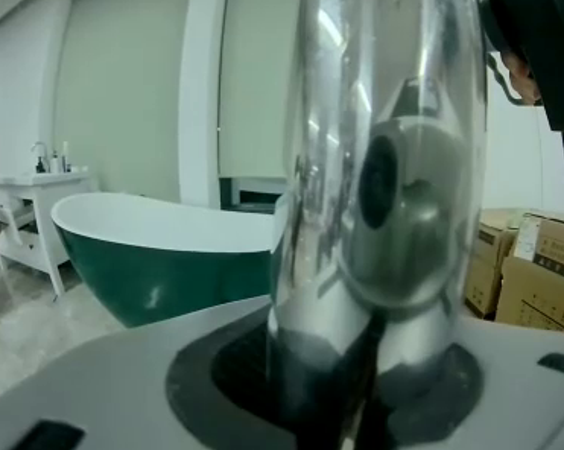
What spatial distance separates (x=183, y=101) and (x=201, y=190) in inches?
23.40

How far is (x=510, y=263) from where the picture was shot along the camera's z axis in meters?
0.754

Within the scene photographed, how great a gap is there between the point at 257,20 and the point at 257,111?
68.3cm

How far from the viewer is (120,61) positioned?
1397 millimetres

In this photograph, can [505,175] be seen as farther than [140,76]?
No

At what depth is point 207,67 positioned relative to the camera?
1234 mm

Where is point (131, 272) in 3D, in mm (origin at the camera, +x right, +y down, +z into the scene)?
(-602, 207, 875)

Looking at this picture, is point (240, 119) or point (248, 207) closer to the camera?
point (240, 119)

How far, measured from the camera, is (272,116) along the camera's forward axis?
1.421 meters

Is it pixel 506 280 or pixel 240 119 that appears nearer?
pixel 506 280

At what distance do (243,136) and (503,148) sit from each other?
6.055ft

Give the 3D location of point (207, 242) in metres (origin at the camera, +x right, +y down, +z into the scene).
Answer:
(-0.418, 0.104, 1.304)

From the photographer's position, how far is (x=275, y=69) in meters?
1.321

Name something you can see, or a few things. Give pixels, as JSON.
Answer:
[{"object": "clear tube", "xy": [383, 101]}]

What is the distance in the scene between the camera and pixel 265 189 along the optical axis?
2.095 metres

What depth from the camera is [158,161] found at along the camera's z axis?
1595 mm

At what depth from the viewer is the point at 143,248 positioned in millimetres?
839

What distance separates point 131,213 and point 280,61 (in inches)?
53.60
